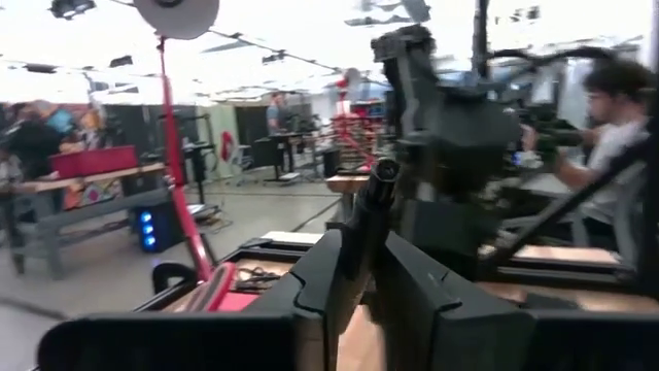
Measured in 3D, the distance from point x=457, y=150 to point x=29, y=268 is 4.24 m.
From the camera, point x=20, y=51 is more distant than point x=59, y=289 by 0.90 m.
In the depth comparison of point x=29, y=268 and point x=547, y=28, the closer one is point x=29, y=268.
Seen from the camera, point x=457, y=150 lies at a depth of 0.28 m.
